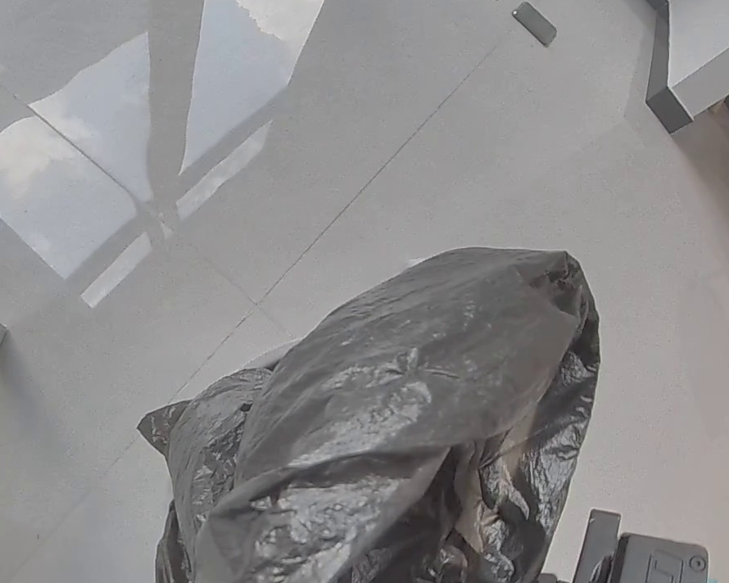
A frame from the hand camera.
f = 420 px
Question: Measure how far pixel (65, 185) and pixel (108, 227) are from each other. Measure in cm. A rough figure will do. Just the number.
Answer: 8

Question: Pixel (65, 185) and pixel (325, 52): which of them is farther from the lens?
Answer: pixel (325, 52)

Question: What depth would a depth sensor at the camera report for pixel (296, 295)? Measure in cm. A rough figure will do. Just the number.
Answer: 54

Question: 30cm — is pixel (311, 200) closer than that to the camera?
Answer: No.

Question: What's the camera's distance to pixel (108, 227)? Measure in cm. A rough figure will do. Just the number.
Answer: 45

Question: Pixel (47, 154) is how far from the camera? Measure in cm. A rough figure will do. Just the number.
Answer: 44

